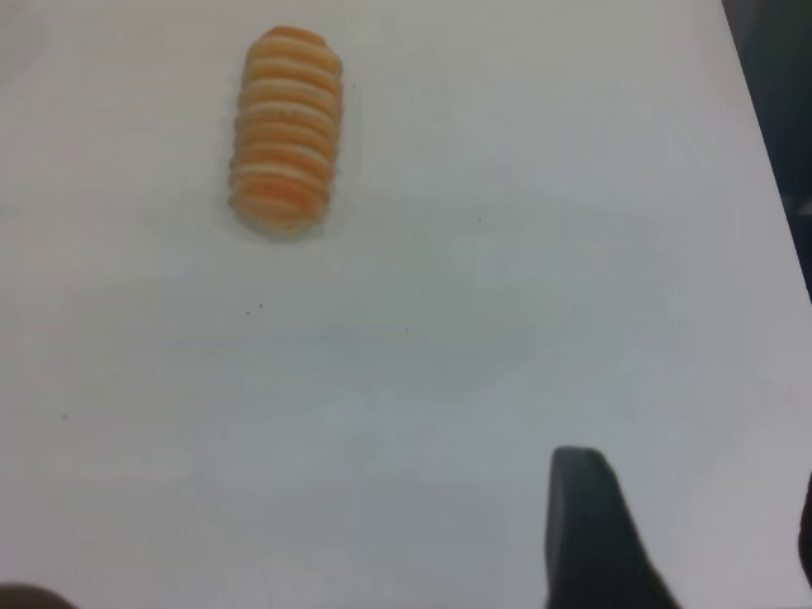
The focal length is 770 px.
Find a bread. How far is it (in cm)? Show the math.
Position in the image: (288, 119)
Endpoints: (236, 125), (338, 137)
Size in the image = √((338 - 236)² + (137 - 125)²) = 103 px
Physical size ≈ 6.3 cm
Distance = focal length · physical size / size in the image = 770 · 6.3 / 103 = 47.1 cm
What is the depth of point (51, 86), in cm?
51.7
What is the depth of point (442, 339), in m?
0.460
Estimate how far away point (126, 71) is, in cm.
52.7
